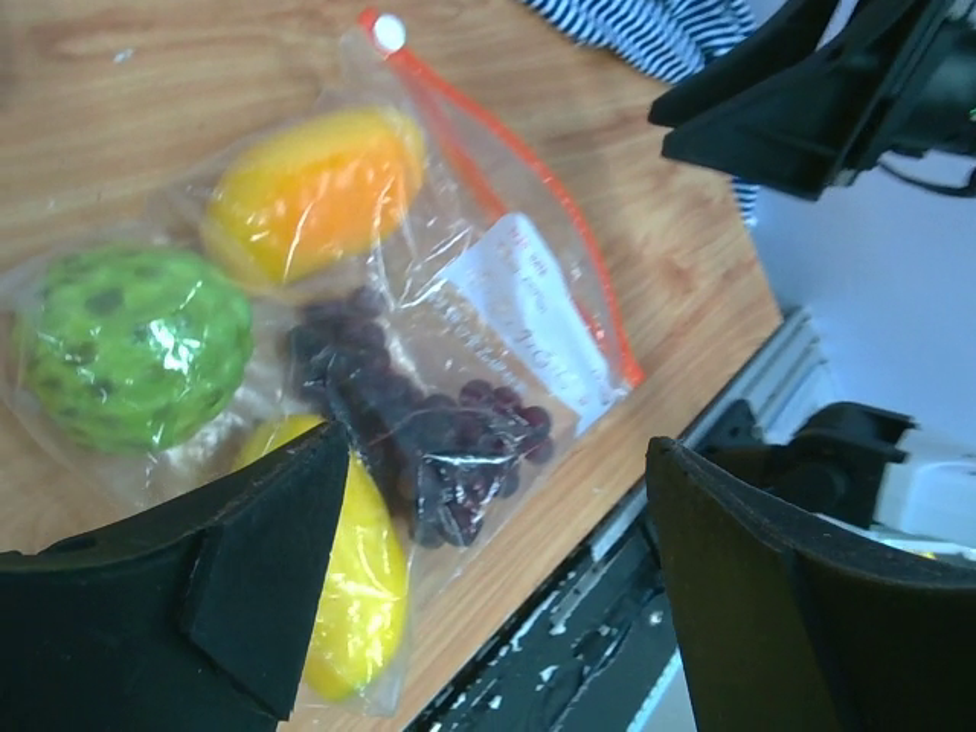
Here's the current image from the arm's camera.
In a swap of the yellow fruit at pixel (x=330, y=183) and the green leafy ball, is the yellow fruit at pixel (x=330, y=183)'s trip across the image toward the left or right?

left

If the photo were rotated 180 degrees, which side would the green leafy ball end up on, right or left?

right

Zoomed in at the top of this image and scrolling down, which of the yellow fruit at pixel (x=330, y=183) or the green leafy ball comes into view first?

the yellow fruit

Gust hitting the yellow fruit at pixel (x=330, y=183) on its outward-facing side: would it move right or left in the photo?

right

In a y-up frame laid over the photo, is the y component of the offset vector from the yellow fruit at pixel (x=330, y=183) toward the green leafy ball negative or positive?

negative

